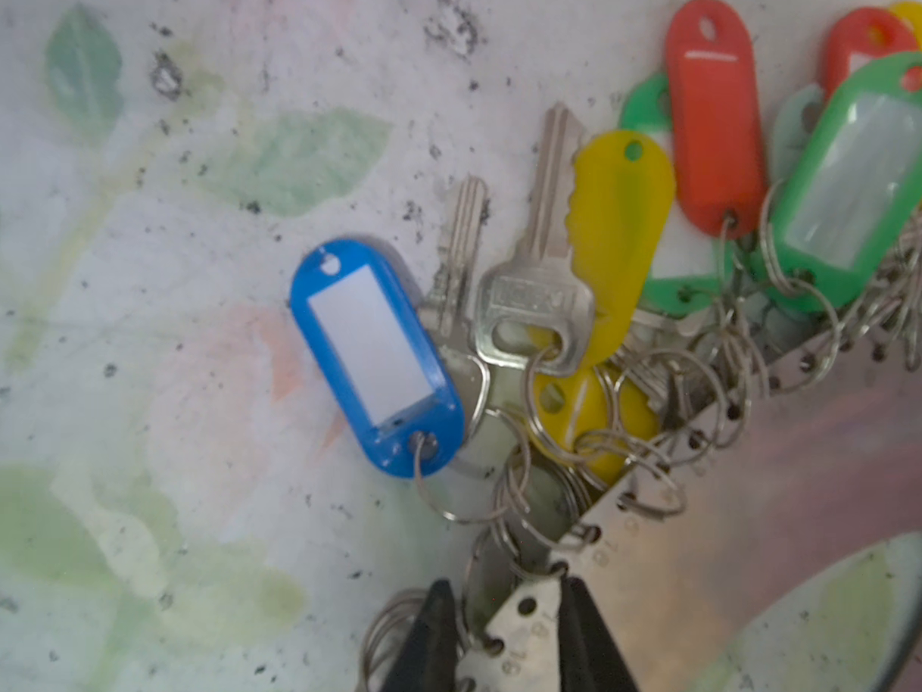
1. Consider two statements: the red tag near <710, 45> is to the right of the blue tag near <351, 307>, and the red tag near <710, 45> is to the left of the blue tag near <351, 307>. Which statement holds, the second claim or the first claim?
The first claim.
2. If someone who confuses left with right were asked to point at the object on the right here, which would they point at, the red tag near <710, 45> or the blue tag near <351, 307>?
The blue tag.
